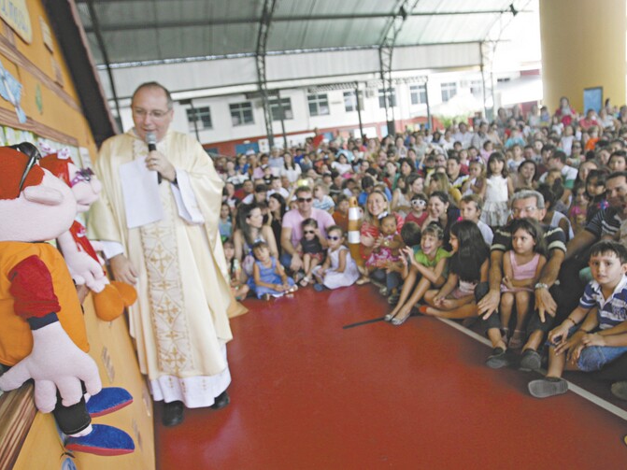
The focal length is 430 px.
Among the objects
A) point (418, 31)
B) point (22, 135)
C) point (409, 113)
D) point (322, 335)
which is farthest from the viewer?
point (409, 113)

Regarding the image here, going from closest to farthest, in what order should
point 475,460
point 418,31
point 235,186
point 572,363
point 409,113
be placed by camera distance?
point 475,460
point 572,363
point 235,186
point 418,31
point 409,113

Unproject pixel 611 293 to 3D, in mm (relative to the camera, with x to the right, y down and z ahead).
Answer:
(1695, 335, 2439)

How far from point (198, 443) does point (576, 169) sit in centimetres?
546

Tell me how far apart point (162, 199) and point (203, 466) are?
1449mm

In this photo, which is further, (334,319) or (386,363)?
(334,319)

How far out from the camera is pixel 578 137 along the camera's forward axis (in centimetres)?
787

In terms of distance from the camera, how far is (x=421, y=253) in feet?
13.0

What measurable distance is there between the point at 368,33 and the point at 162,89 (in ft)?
49.2

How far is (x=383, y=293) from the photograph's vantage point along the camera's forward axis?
435cm

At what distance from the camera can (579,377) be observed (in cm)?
262

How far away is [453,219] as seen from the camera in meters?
4.11

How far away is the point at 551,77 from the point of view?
1266 centimetres

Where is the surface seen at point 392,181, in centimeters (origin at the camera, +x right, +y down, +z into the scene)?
(129, -87, 698)

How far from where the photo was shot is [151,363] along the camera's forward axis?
253cm

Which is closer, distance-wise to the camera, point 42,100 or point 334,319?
point 42,100

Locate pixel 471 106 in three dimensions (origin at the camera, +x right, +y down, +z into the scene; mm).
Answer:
(8840, -7165, 24011)

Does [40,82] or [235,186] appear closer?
[40,82]

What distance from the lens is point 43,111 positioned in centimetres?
206

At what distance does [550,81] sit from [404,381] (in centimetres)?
1309

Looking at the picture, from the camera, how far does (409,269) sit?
4067mm

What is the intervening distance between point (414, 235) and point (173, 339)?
2562 millimetres

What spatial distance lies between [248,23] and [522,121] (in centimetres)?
868
